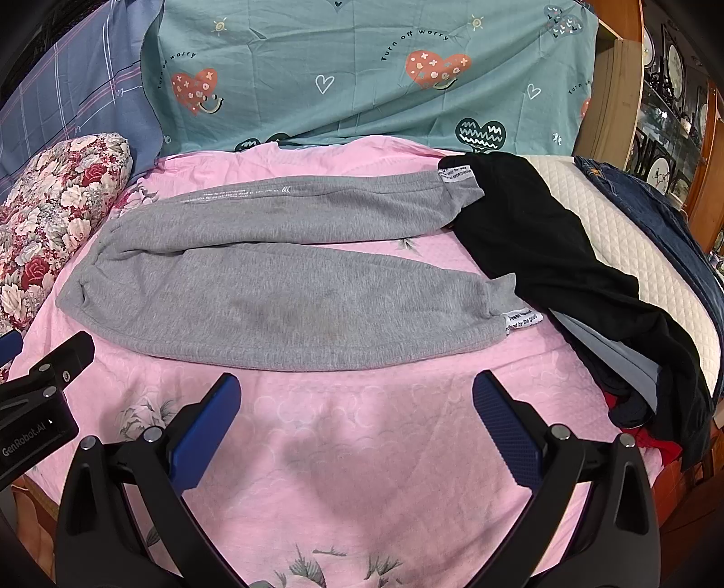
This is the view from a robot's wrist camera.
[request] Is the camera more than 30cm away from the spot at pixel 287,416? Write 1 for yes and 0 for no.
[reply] 0
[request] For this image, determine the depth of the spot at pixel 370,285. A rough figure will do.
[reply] 32cm
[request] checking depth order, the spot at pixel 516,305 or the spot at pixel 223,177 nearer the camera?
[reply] The spot at pixel 516,305
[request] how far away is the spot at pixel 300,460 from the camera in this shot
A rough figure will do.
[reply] 19cm
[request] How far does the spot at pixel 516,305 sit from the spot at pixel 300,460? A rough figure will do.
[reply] 29cm
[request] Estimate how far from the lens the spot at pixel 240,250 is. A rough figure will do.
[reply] 35cm
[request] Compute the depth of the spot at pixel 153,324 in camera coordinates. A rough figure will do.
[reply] 25cm
